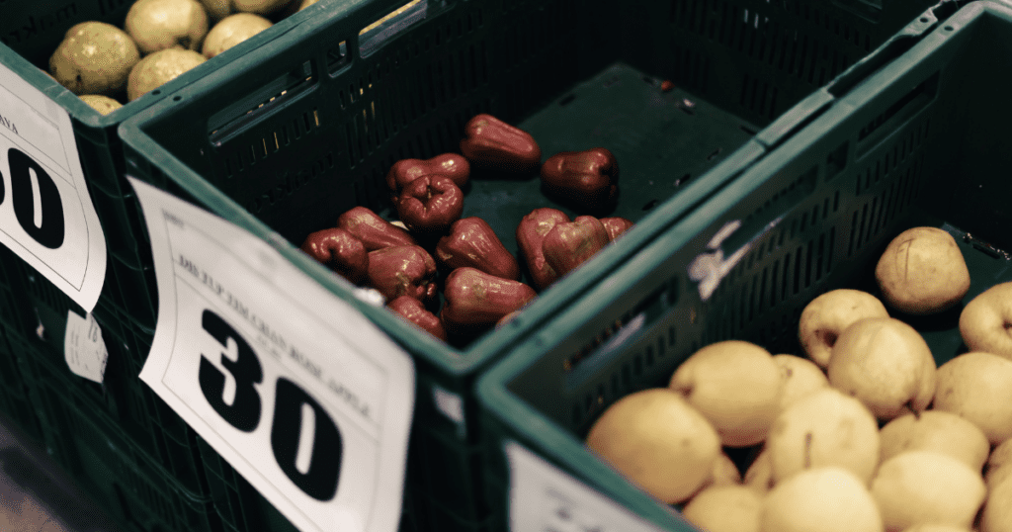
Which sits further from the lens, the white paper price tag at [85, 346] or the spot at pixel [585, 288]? The white paper price tag at [85, 346]
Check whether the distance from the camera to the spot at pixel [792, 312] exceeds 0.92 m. Yes
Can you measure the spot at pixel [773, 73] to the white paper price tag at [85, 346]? About 0.93 m
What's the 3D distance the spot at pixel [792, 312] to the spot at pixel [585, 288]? About 0.38 m
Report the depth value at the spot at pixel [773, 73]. About 1.95 m
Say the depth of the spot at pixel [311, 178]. About 1.80 m
